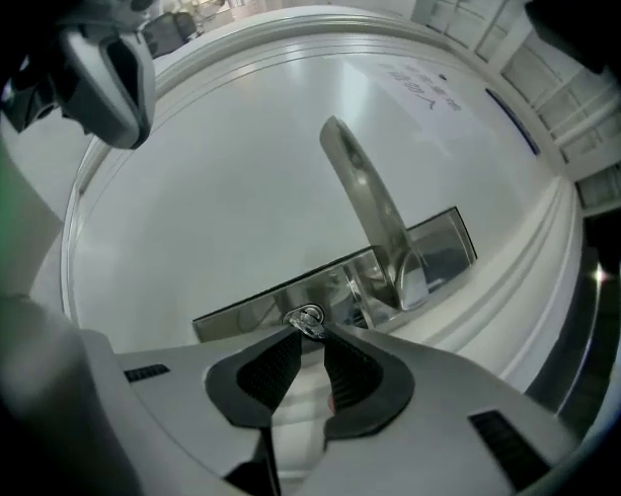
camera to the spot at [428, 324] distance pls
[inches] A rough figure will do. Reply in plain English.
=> The spot at [428, 324] sits 4 in from the camera.
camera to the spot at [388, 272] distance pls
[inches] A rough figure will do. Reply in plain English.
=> The spot at [388, 272] sits 3 in from the camera.
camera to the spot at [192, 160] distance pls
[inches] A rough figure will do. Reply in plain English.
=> The spot at [192, 160] sits 7 in from the camera.
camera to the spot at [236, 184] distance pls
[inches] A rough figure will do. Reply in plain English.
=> The spot at [236, 184] sits 6 in from the camera.
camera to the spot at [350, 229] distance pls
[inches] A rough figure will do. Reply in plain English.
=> The spot at [350, 229] sits 6 in from the camera.
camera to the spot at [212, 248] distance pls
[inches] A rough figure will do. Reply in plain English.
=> The spot at [212, 248] sits 6 in from the camera.
